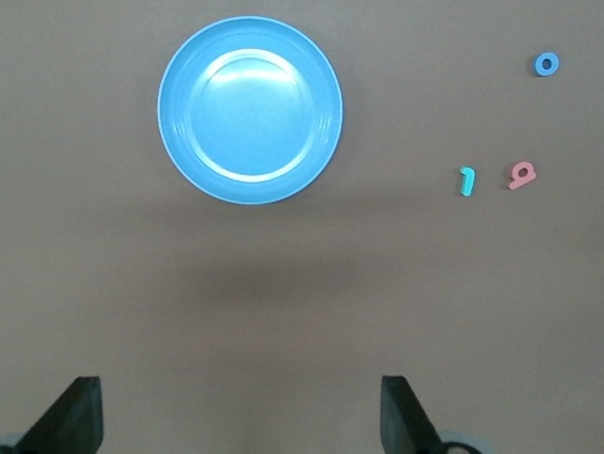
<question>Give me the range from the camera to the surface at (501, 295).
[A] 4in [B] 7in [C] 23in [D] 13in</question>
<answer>C</answer>
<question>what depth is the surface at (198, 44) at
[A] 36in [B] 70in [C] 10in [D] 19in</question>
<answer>D</answer>
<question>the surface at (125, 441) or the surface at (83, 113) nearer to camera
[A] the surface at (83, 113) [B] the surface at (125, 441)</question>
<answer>A</answer>
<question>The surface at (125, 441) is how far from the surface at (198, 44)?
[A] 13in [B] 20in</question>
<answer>B</answer>
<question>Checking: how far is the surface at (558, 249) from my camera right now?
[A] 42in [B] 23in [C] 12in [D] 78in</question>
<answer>B</answer>
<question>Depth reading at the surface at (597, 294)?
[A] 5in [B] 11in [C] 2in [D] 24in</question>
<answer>D</answer>
